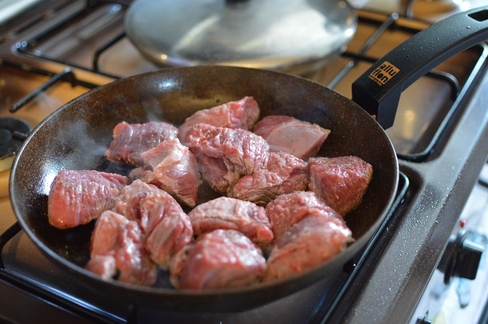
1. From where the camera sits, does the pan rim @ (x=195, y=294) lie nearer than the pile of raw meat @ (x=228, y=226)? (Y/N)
Y
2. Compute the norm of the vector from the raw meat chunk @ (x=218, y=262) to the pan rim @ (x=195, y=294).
Approximately 39 mm.
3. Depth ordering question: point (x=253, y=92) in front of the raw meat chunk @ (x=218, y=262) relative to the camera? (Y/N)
N
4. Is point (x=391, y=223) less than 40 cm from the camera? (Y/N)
N
